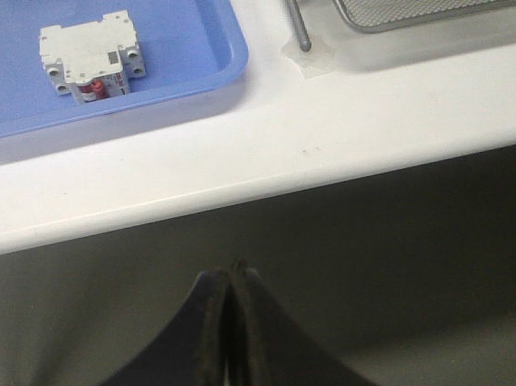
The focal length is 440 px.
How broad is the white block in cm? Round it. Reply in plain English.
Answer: Around 8 cm across.
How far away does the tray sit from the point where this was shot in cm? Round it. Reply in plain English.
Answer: The depth is 40 cm.
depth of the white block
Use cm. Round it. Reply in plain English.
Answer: Roughly 35 cm.
